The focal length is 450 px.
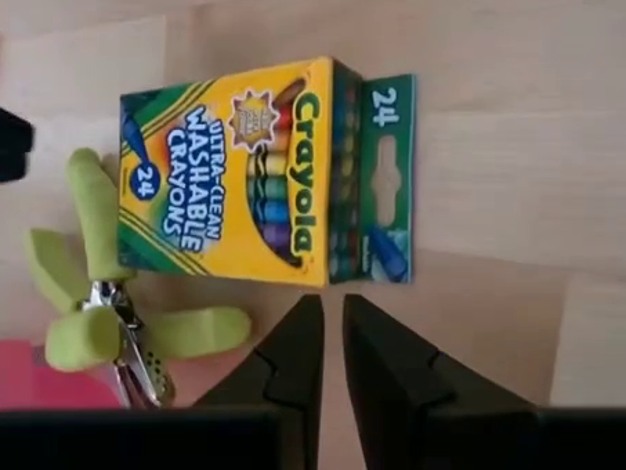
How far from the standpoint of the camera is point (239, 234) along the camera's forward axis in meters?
0.156

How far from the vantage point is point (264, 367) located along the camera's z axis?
6.9cm

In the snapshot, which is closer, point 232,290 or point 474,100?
point 474,100

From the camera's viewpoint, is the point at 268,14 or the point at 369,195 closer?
the point at 369,195

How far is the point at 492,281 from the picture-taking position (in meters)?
0.143

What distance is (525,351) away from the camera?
0.457 feet

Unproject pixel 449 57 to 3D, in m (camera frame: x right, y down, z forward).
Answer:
(0.045, -0.058, 0.148)

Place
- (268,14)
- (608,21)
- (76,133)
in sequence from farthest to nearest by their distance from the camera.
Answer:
1. (76,133)
2. (268,14)
3. (608,21)

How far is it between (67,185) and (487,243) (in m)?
0.217

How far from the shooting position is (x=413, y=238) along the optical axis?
155 millimetres

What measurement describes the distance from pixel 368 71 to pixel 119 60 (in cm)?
13.5

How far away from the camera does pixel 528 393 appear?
0.139 m

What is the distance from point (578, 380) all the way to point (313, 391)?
0.341ft

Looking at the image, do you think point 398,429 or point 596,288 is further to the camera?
point 596,288

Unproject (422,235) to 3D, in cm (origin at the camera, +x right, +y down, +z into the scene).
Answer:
(3.7, 0.0, 15.3)

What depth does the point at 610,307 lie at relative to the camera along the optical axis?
0.129m

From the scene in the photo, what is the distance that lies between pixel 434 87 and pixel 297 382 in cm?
11.9

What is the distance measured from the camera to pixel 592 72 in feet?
0.429

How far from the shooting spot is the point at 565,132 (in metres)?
0.134

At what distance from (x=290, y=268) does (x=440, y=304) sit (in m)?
0.051

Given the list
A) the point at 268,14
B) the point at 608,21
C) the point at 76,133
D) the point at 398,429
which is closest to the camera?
the point at 398,429

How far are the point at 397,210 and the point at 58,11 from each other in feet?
0.740

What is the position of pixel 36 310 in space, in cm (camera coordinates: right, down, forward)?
(-16.5, 4.5, 25.9)
